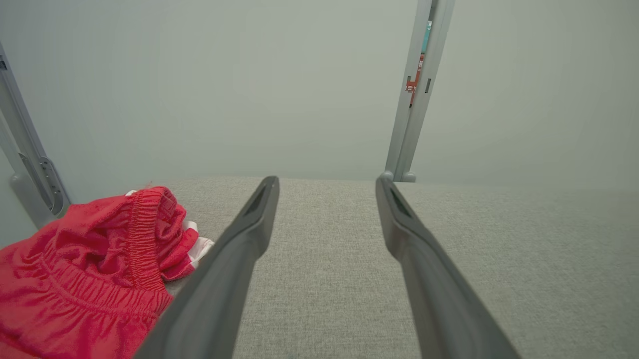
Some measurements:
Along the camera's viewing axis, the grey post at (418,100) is 61.7 centimeters out.
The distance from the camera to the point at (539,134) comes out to 66.7 centimeters.
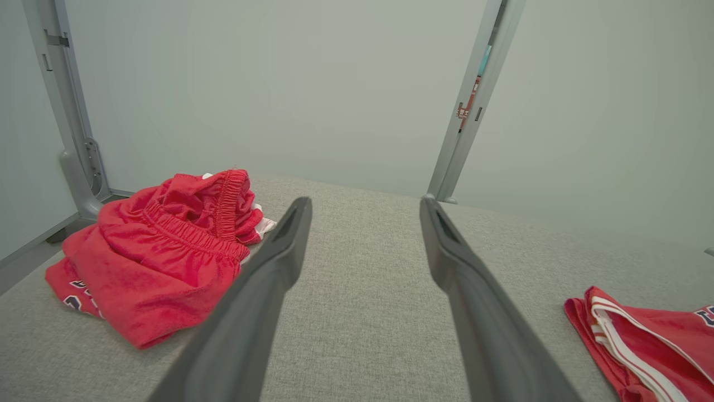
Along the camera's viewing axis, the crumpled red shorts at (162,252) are 21.7 centimeters out.
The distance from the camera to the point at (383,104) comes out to 68.1 centimeters.
